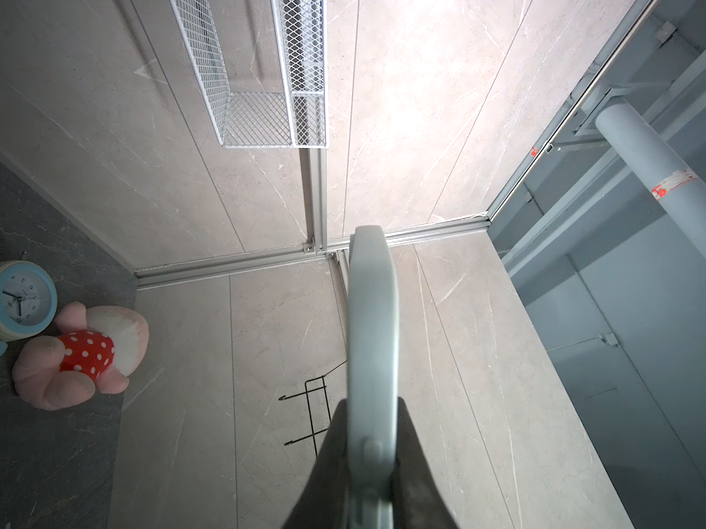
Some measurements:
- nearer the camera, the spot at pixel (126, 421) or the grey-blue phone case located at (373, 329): grey-blue phone case located at (373, 329)
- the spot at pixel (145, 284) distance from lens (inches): 28.8
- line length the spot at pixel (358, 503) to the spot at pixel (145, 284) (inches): 32.3
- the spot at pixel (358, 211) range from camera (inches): 28.6
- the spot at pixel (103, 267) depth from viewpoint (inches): 23.1
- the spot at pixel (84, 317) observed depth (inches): 18.2
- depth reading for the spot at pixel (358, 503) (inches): 2.7
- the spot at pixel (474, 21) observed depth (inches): 15.7
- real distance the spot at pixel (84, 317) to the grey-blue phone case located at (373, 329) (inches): 22.1
